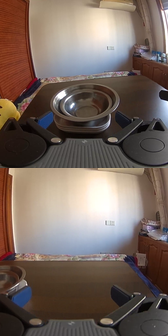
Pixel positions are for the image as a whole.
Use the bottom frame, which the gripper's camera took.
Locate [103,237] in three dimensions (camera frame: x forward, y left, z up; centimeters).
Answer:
(223.5, -36.6, 26.1)

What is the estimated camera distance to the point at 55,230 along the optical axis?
2.204 meters

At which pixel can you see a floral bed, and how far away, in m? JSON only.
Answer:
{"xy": [71, 256], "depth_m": 1.538}

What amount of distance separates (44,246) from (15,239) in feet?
2.236

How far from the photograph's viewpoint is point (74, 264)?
0.544 metres

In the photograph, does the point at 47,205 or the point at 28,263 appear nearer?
the point at 28,263

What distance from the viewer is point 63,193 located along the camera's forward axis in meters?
2.046

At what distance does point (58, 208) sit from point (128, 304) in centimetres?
226.2

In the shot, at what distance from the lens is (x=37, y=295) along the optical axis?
300mm

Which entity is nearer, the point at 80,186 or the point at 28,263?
the point at 28,263

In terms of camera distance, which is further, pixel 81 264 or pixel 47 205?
pixel 47 205

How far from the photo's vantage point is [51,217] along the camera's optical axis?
214.8 centimetres

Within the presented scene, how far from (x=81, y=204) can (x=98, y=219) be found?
1.352 feet

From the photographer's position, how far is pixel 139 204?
2.063m

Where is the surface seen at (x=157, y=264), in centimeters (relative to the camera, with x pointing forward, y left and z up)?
(153.0, -108.5, -16.4)

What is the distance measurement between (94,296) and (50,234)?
6.816ft

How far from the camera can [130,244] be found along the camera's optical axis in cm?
225.1

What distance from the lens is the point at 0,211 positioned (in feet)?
3.633
